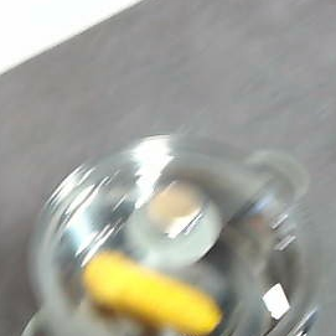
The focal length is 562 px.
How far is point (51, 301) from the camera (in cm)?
46.2
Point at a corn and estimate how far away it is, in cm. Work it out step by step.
Pixel: (150, 294)
Opposite edges: (84, 268), (215, 328)
Span in the image = sqrt((215 - 84)**2 + (328 - 268)**2) = 144 px
True span ~ 13.5 cm
Distance from the camera = focal length * true span / span in the image = 562 * 13.5 / 144 = 52.7 cm
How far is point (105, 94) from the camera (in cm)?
78.0
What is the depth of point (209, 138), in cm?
72.5
